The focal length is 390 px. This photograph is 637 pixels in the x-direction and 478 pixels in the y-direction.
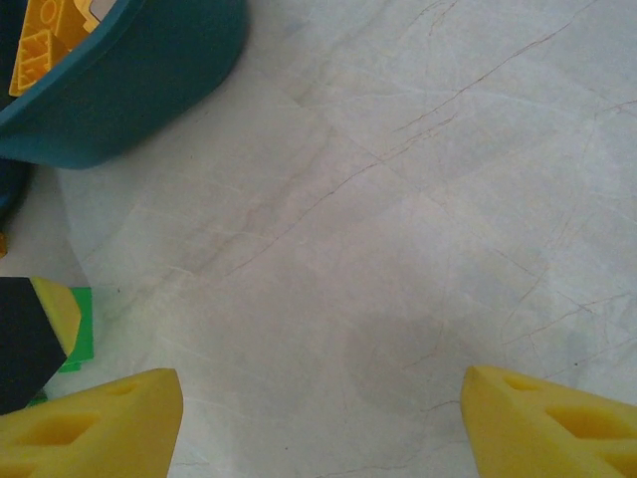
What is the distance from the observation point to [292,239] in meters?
0.16

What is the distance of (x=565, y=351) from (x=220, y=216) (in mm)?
142

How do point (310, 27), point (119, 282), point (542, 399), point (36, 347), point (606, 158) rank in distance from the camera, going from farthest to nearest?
point (119, 282) → point (310, 27) → point (36, 347) → point (606, 158) → point (542, 399)

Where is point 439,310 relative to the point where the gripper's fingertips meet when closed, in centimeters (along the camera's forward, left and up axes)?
(4.4, -4.2, 1.1)

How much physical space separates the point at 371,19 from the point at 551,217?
103 mm

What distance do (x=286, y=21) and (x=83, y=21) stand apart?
11.9 centimetres

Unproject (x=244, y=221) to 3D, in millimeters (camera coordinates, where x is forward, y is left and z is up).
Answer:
(173, 31, 8)

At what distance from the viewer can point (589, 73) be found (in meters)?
0.12

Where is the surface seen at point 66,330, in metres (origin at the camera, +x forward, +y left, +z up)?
(0.158, 0.101, -0.037)

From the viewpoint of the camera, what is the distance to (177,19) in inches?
5.43

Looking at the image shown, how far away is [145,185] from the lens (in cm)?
20.0

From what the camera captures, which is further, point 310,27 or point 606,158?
point 310,27

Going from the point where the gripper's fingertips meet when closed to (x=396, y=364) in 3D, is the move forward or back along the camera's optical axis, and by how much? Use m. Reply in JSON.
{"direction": "forward", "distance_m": 0.048}

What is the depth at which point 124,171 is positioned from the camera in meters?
0.21

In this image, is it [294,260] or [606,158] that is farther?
[294,260]

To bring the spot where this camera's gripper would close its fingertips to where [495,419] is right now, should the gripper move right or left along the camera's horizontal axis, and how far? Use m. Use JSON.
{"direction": "right", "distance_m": 0.035}

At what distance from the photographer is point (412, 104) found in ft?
0.48

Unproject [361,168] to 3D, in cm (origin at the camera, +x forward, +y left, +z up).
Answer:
(15.3, -1.9, 2.8)

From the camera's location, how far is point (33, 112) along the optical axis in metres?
0.14

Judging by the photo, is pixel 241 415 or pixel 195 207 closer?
pixel 241 415

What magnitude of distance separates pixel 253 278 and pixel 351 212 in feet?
0.17

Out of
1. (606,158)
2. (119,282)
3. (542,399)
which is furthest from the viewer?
(119,282)

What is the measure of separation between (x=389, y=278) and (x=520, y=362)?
0.05 metres

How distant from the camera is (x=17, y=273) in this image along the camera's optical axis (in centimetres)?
23.9

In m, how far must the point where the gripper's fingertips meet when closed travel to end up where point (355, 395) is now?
0.06

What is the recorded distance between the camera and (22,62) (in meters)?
0.19

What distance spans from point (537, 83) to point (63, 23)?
22.6 cm
